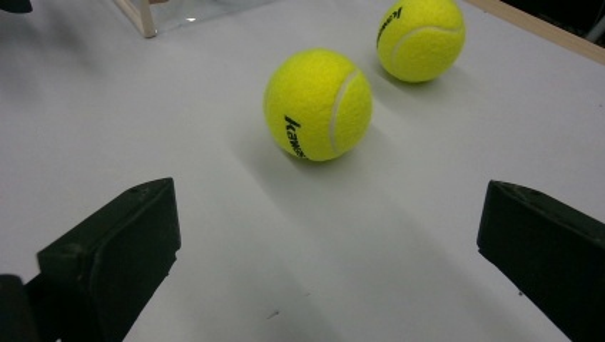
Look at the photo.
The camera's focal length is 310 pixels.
* **the surface at x=226, y=321 z distance from camera:** 14.7 cm
* **the surface at x=63, y=150 z distance from camera:** 20.1 cm
* **the surface at x=288, y=80 z distance from camera:** 16.6 cm
* **the surface at x=263, y=67 z distance from camera:** 26.5 cm
* **the surface at x=36, y=228 z distance from camera:** 16.8 cm
* **the surface at x=468, y=59 z distance from camera:** 29.2 cm
* **the surface at x=304, y=111 camera distance:** 16.2 cm
* **d(the surface at x=304, y=111, the surface at x=263, y=67):** 12.3 cm
